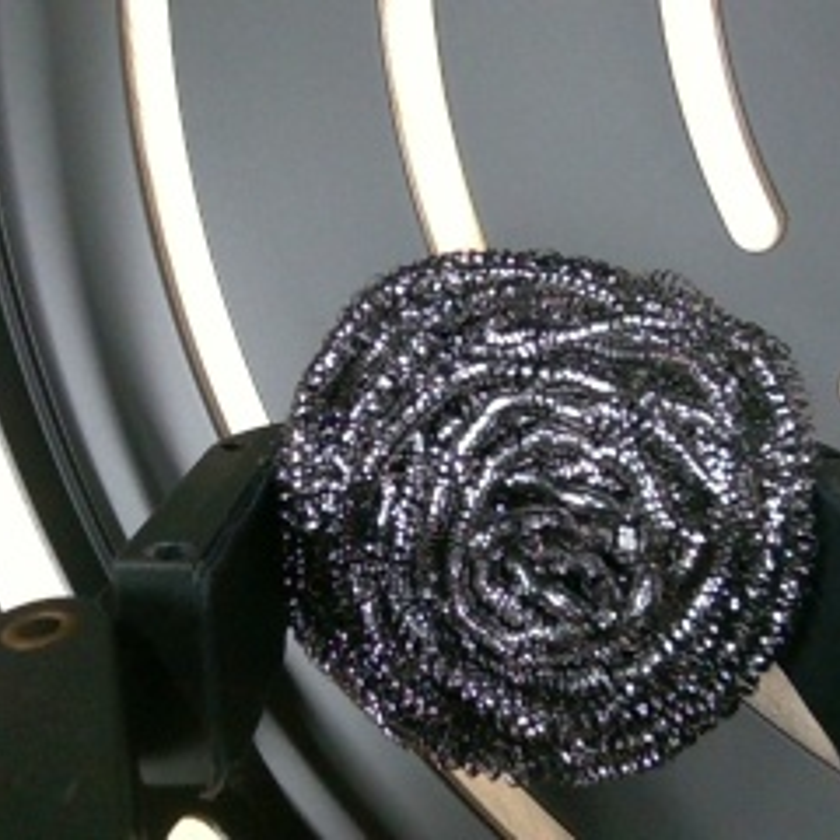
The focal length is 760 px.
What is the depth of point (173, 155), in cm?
11.7
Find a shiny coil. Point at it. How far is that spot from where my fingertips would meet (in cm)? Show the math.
Where the fingertips would meet: pixel (503, 463), depth ≈ 11.2 cm
Shiny coil: pixel (551, 453), depth ≈ 6.4 cm
Ahead = object depth − fingertip depth = 6.4 − 11.2 = -4.8 cm
Right of the fingertips ≈ 0.0 cm
Down from the fingertips ≈ -0.4 cm
Straight-line distance = √(ahead² + right² + down²) = √((-4.8)² + 0.0² + (-0.4)²) = 4.8 cm
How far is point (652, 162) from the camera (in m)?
0.110
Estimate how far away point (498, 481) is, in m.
0.064
